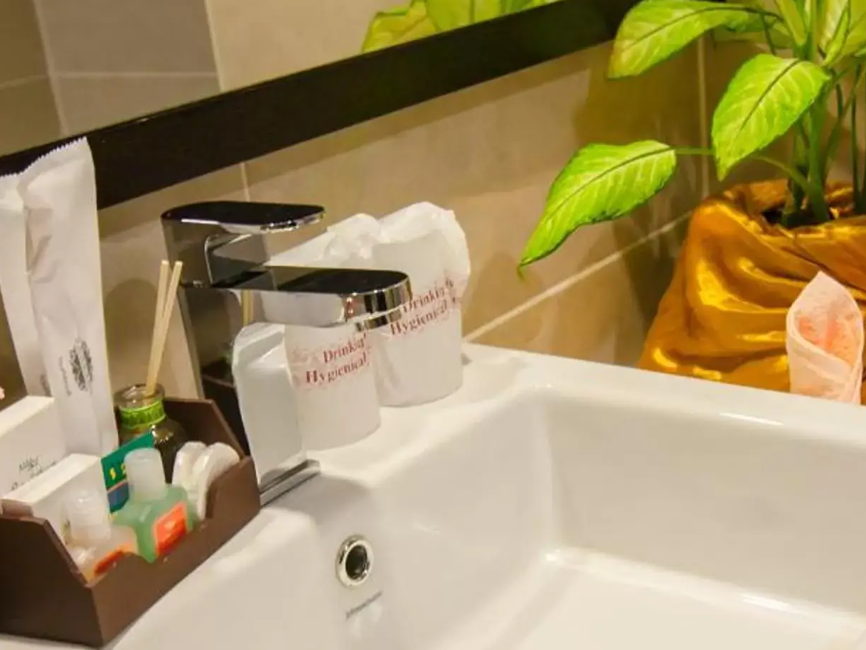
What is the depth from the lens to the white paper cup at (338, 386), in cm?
89.6
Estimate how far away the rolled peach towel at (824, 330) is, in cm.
109.2
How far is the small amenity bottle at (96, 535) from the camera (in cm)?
71.8
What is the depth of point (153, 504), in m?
0.76
